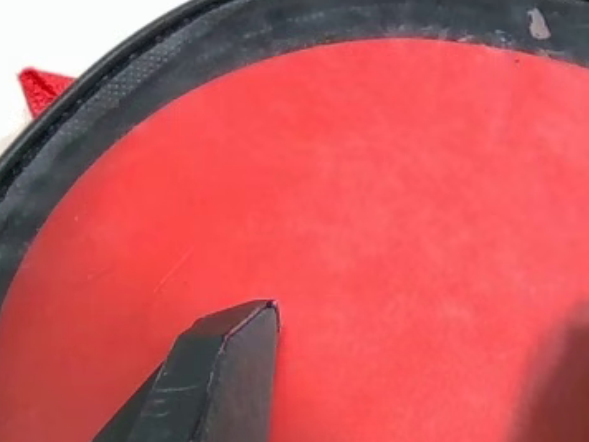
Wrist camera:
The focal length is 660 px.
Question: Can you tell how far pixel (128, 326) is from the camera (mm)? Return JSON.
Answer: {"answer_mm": 110}

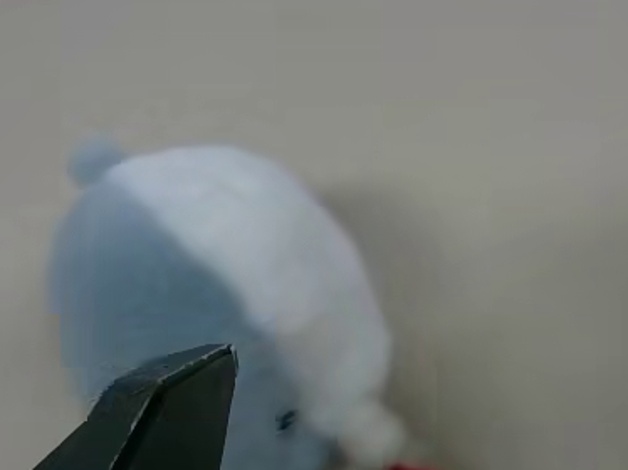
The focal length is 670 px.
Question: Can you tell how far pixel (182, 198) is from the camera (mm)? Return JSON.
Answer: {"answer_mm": 147}

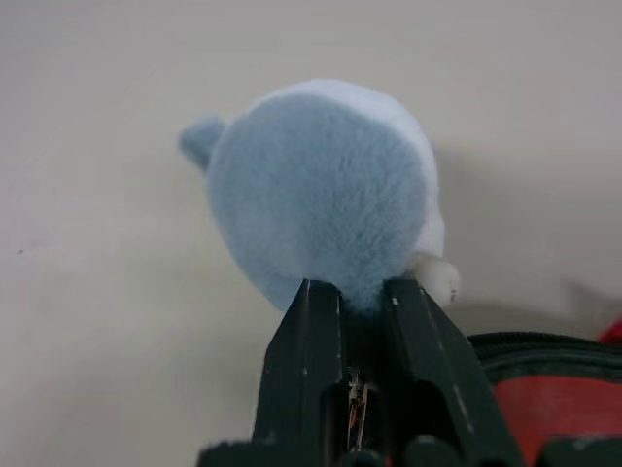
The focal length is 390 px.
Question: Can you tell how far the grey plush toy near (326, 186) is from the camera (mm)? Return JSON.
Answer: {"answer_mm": 80}

